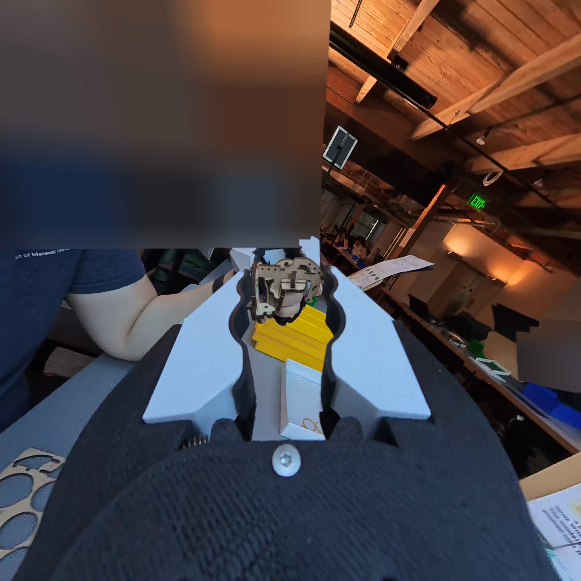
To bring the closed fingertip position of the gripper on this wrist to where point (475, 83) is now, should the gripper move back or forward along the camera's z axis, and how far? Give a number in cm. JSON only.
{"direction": "forward", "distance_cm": 292.8}

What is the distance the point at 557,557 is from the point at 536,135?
4.972 metres

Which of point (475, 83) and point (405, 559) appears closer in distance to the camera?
point (405, 559)

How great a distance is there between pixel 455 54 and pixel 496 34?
49.9 cm

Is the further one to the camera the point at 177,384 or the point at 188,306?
the point at 188,306

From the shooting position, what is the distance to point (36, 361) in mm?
508

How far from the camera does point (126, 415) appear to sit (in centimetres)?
6.2

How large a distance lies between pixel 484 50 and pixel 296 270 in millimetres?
4168

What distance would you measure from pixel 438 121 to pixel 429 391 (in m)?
4.557

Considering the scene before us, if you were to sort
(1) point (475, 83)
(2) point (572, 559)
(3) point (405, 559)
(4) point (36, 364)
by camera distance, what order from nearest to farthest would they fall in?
(3) point (405, 559)
(2) point (572, 559)
(4) point (36, 364)
(1) point (475, 83)

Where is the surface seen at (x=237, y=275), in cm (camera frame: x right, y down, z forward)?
(-2.7, -0.7, 12.3)

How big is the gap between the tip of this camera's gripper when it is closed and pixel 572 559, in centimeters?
44.3

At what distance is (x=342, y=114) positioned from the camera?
4.518 meters

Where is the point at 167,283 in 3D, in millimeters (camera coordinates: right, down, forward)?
(-437, -23, 866)

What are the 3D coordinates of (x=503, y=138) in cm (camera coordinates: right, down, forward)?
(324.6, -231.9, 371.7)

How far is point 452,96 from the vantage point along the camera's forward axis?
3472mm

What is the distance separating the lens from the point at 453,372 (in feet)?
6.538

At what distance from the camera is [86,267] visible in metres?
0.320

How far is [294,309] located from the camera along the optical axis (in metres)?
0.247

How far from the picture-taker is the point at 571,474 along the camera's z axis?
0.310 metres

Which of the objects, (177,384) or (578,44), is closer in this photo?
(177,384)

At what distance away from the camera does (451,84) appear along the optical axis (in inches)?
129.67

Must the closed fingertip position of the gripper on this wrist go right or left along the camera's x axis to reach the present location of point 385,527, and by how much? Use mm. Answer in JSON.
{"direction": "right", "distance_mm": 18}

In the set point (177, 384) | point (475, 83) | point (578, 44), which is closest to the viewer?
point (177, 384)

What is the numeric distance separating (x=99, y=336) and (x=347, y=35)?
13.723ft

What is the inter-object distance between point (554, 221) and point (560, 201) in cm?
119.7

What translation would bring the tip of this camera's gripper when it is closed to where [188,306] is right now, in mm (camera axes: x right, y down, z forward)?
(-164, 38, 243)
